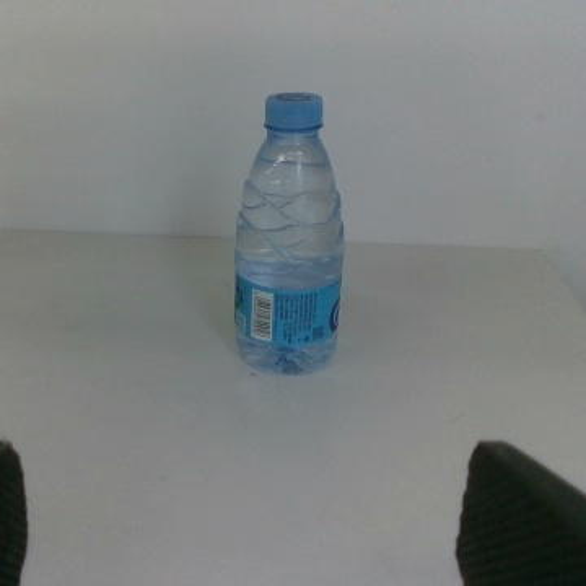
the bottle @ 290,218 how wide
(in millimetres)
61 mm

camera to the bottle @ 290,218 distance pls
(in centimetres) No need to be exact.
41 cm

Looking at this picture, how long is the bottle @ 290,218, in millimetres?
163 mm

